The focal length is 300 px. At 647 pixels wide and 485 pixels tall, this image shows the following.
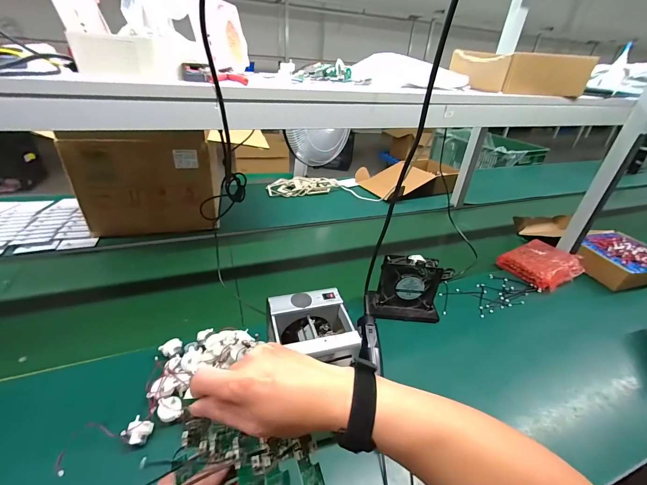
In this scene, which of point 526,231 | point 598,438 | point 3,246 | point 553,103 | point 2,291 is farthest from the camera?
point 526,231

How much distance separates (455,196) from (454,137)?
3.827 feet

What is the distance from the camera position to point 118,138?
75.3 centimetres

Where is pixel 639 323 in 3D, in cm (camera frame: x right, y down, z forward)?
(75.2, 19.2, 70.3)

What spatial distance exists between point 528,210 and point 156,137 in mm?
1302

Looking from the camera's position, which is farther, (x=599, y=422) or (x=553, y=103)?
(x=553, y=103)

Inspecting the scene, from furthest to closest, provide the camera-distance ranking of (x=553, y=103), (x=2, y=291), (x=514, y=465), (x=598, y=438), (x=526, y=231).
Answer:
1. (x=526, y=231)
2. (x=2, y=291)
3. (x=553, y=103)
4. (x=598, y=438)
5. (x=514, y=465)

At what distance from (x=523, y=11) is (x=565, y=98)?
0.508 metres

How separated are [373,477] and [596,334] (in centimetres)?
61.9

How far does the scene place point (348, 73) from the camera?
2.007ft

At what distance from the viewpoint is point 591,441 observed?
0.479 meters

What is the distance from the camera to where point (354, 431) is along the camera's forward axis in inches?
9.88

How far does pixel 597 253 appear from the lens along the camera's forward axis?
811mm

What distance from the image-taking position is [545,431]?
0.486m

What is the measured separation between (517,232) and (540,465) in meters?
0.997

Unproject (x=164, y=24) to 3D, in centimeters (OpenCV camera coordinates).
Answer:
(-27.5, -37.7, 51.1)

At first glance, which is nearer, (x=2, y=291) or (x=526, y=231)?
(x=2, y=291)

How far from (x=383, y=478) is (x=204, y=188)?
786 mm

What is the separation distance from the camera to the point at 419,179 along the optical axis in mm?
1240

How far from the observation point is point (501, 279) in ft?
2.626

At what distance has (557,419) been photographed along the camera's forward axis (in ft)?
1.664

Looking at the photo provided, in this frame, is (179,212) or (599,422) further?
(179,212)

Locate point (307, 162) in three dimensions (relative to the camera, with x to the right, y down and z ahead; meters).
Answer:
(-0.079, -0.392, 1.452)
